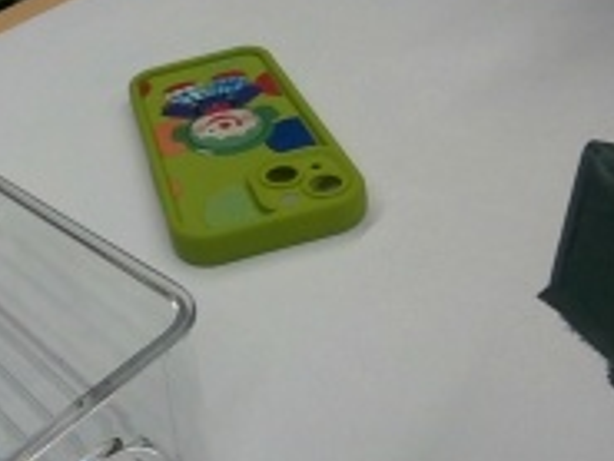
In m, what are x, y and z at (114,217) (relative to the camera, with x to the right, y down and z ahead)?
(-0.081, -0.005, 0.292)

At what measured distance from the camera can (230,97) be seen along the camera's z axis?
0.342 m

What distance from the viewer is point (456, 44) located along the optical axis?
0.391 metres

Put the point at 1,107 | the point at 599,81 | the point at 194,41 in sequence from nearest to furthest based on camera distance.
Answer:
the point at 599,81 < the point at 1,107 < the point at 194,41

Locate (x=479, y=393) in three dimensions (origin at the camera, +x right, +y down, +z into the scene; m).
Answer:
(0.046, 0.045, 0.216)

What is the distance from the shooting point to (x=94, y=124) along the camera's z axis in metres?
0.358

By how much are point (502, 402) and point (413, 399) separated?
2.3 centimetres

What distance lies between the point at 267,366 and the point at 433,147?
13.4 cm

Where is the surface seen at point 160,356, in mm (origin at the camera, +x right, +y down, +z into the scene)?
(-27, 23, 132)

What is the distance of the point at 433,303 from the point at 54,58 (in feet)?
0.986

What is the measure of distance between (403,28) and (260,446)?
27.8 cm

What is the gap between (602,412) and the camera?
0.210 metres

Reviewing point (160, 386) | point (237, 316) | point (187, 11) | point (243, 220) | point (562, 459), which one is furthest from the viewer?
point (187, 11)

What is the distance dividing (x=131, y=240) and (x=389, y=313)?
0.105 metres

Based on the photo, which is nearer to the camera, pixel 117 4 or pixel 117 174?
pixel 117 174

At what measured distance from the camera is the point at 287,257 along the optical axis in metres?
0.266

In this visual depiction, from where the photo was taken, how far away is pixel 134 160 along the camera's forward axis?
0.327 meters

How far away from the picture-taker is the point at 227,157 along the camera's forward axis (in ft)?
0.996

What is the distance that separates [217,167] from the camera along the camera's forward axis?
0.977 feet

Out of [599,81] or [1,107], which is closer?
[599,81]

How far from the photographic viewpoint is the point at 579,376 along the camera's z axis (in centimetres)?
22.0

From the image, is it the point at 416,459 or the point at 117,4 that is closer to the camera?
the point at 416,459

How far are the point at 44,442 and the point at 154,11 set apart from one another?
1.337ft
